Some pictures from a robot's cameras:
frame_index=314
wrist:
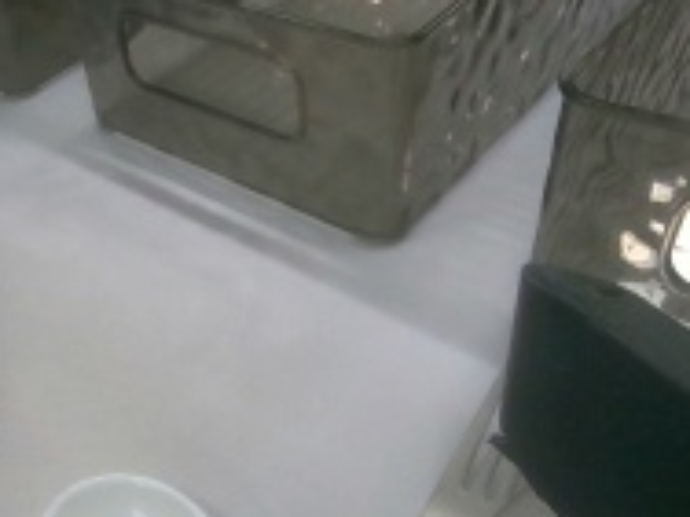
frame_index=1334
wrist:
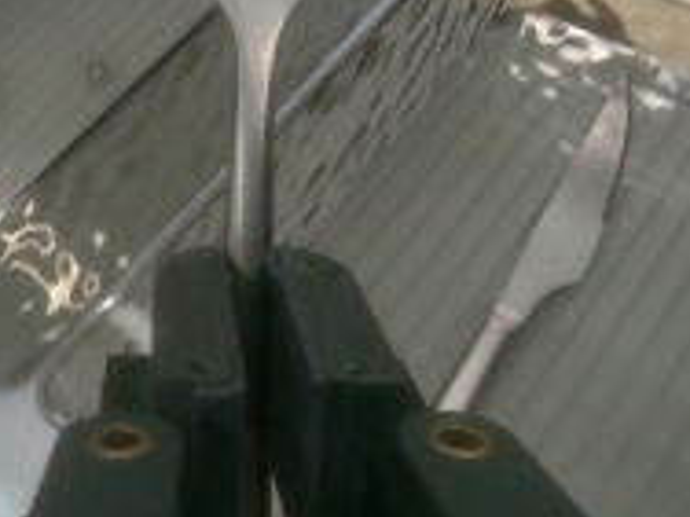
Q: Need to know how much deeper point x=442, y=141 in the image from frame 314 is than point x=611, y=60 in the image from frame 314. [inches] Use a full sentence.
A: The additional distance from the camera to point x=442, y=141 in the image from frame 314, beyond point x=611, y=60 in the image from frame 314, is 1.7 inches.
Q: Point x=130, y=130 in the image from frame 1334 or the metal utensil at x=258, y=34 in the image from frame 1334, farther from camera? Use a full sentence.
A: Depth comparison of point x=130, y=130 in the image from frame 1334 and the metal utensil at x=258, y=34 in the image from frame 1334: the farther is point x=130, y=130 in the image from frame 1334.
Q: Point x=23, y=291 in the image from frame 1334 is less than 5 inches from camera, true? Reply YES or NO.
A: NO.
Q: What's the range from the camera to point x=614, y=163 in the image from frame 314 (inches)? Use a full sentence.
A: From the lens, point x=614, y=163 in the image from frame 314 is about 8.3 inches away.
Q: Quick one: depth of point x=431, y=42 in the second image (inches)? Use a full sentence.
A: The distance between the lens and point x=431, y=42 in the second image is 11.5 inches.
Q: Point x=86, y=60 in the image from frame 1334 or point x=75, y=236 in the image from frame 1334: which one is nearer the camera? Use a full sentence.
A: For point x=86, y=60 in the image from frame 1334 versus point x=75, y=236 in the image from frame 1334, closer to the camera is point x=75, y=236 in the image from frame 1334.
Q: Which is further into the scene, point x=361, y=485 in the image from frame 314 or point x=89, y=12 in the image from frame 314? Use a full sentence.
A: Of the pair point x=361, y=485 in the image from frame 314 and point x=89, y=12 in the image from frame 314, the one farther out is point x=89, y=12 in the image from frame 314.
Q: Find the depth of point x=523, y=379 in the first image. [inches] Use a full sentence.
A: Point x=523, y=379 in the first image appears at a camera distance of 4.1 inches.
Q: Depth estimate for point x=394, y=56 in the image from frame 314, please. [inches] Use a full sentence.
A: Seen from the camera, point x=394, y=56 in the image from frame 314 lies at a depth of 9.1 inches.
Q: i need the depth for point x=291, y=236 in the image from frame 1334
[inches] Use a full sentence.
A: The camera's distance to point x=291, y=236 in the image from frame 1334 comes out to 10.8 inches.
